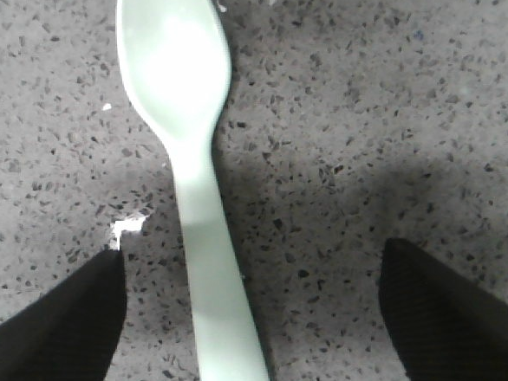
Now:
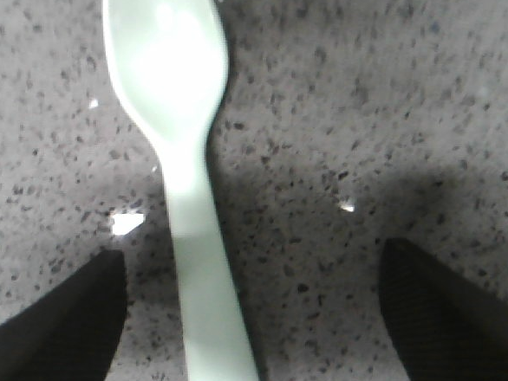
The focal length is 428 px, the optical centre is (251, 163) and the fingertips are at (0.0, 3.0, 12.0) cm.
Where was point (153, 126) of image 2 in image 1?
[163, 126]
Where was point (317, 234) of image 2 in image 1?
[316, 223]
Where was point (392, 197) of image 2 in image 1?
[384, 189]
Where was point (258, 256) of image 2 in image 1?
[261, 244]
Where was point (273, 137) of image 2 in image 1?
[273, 134]
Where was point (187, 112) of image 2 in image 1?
[194, 112]
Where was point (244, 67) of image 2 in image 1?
[246, 72]
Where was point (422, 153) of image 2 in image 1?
[411, 148]
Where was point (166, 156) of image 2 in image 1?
[176, 152]
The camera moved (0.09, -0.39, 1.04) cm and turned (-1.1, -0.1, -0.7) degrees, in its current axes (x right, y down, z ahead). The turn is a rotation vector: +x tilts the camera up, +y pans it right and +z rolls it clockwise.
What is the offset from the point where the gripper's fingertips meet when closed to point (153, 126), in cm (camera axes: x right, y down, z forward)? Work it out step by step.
In image 1: (163, 126)
Lens distortion: small
Corrected for the turn = (163, 126) rotated by (1.1, 0.1, 0.7) degrees = (164, 117)
Shift in x = 164 - 153 = 11 px
Pixels from centre = 164 - 251 = -87 px
Depth = (focal length * move right - pixels from centre * move ahead) / shift = (428 * 0.09 - (-87) * 1.04) / 11 = (38.52 - (-90.48)) / 11 = 129 / 11 = 11.7 cm
Right of the camera = (x - centre x) * depth / focal length = (153 - 251) * 11.7 / 428 = -2.7 cm
Down from the camera = (y - centre y) * depth / focal length = (126 - 163) * 11.7 / 428 = -1.0 cm
From the fingertips = (right, down, depth) - fingertips = (-2.7, -1.0, 11.7) - (0.0, 3.0, 12.0) = (-2.7, -4.0, -0.3) cm
If I closed now, would that point be between the fingertips? no
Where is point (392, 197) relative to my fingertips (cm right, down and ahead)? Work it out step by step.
In image 1: (384, 189)
Lens distortion: small
Corrected for the turn = (384, 189) rotated by (1.1, 0.1, 0.7) degrees = (384, 182)
Shift in y = 182 - 197 = -15 px
Pixels from centre = 182 - 163 = 19 px
Depth = (focal length * move down - pixels from centre * move ahead) / shift = (428 * (-0.39) - 19 * 1.04) / (-15) = (-166.92 - 19.76) / (-15) = -186.68 / (-15) = 12.4 cm
Right of the camera = (x - centre x) * depth / focal length = (392 - 251) * 12.4 / 428 = 4.1 cm
Down from the camera = (y - centre y) * depth / focal length = (197 - 163) * 12.4 / 428 = 1.0 cm
From the fingertips = (right, down, depth) - fingertips = (4.1, 1.0, 12.4) - (0.0, 3.0, 12.0) = (4.1, -2.0, 0.4) cm
If I closed now, would that point be between the fingertips? maybe
